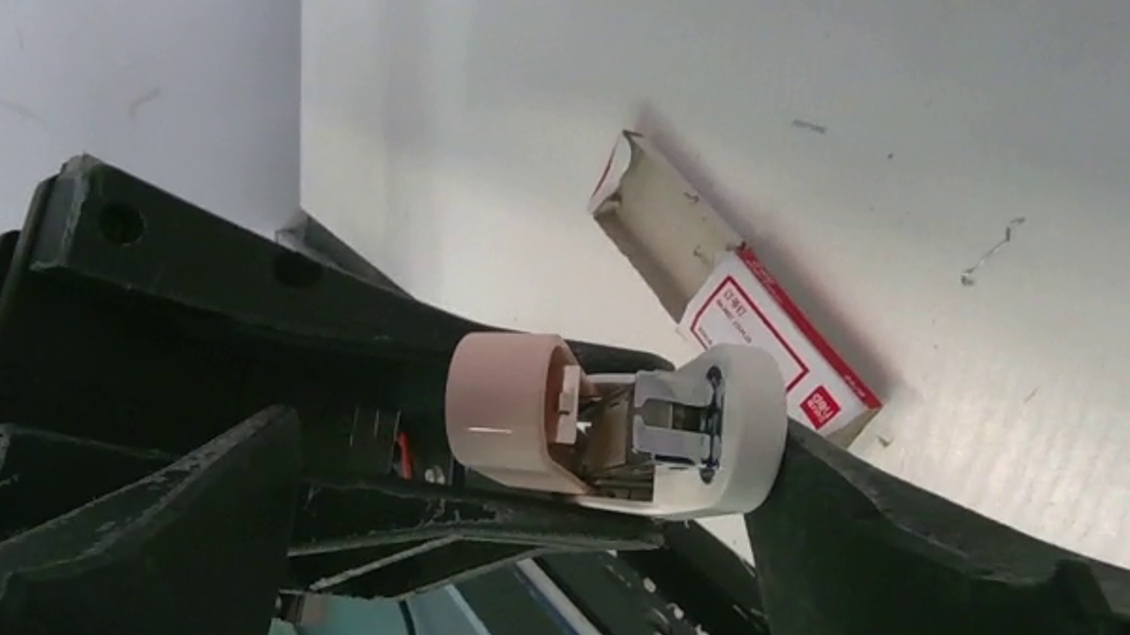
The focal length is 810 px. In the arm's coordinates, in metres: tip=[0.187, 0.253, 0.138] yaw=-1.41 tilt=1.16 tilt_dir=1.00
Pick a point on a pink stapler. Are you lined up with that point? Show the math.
Pink stapler: at (607, 421)
Spot straight below the gripper: (953, 329)
Error right in the picture: about 0.016 m, after correcting for the viewing angle (in raw pixels, the point is left of the landing spot)
Error up in the picture: about 0.004 m
Picture right, in the arm's axes = (cos(yaw), sin(yaw)) = (cos(-1.41), sin(-1.41)) = (0.160, -0.987)
Picture up, in the arm's axes = (-sin(yaw), cos(yaw)) = (0.987, 0.160)
Move = error right * picture right + error up * picture up = 0.016 * (0.160, -0.987) + 0.004 * (0.987, 0.160) = (0.007, -0.015) m
Goal = tip + move = (0.187, 0.253) + (0.007, -0.015) = (0.194, 0.238) m
Distance to move = sqrt(0.007^2 + (-0.015)^2) = 0.017 m
Lined up (within 0.02 m)? 0.017 < 0.02, so yes
